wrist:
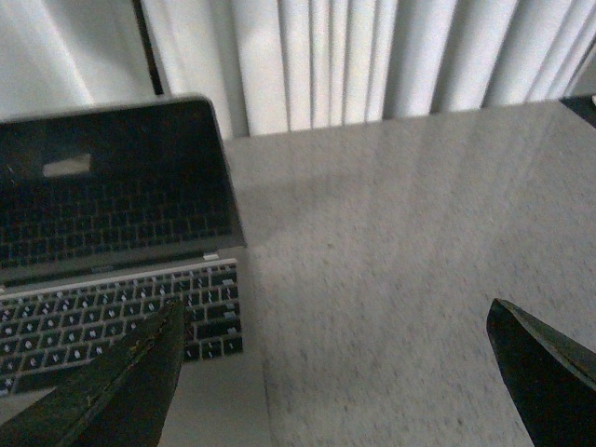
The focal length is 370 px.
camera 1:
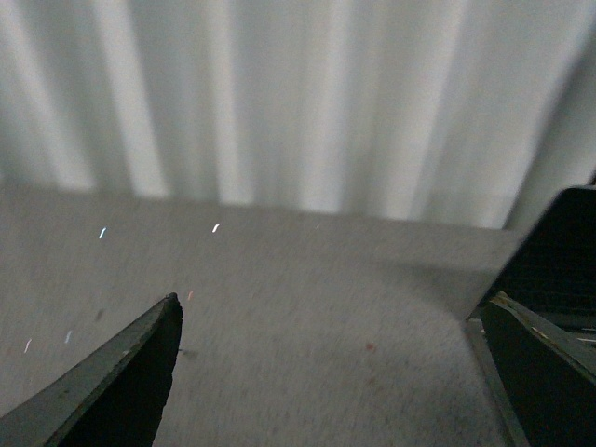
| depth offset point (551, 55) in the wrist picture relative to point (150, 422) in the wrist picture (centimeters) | 48 |
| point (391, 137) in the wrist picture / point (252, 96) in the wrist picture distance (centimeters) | 22 |
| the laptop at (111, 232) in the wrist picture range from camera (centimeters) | 35 |
